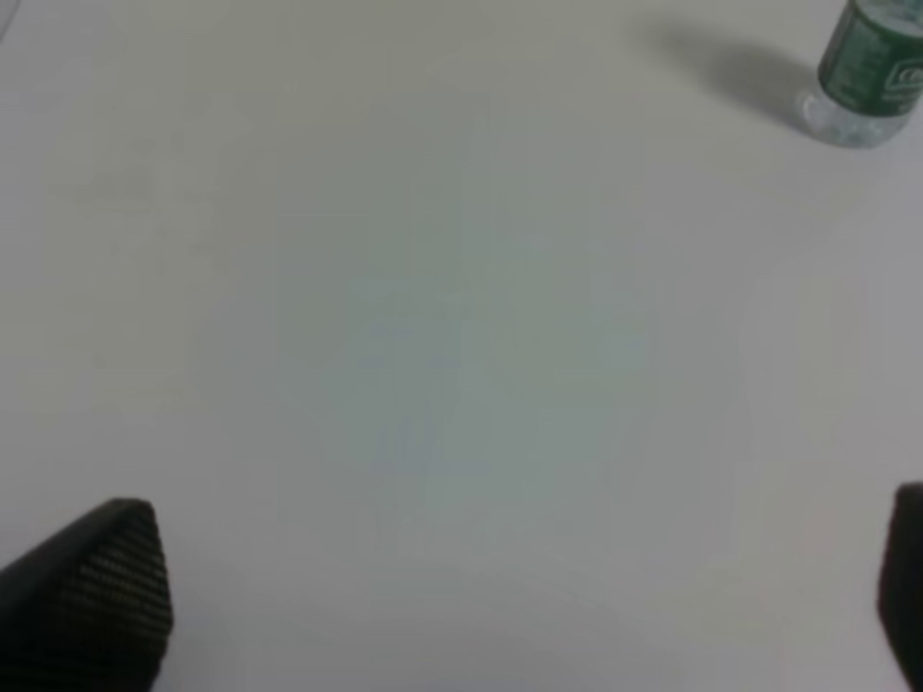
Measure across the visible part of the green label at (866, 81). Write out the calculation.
Real size ≈ 4.5 cm
Edges: (851, 110), (894, 32)
Size in pixels = √((894 − 851)² + (110 − 32)²) = 89 px
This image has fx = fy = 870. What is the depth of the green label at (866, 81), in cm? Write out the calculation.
Depth = focal length × real size ÷ size in pixels = 870 × 4.5 ÷ 89 = 44.0 cm
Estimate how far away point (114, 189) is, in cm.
42.3
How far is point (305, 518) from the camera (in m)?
0.32
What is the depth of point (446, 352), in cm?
37.2
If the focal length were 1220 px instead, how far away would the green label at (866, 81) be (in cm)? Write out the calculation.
Depth = focal length × real size ÷ size in pixels = 1220 × 4.5 ÷ 89 = 61.7 cm
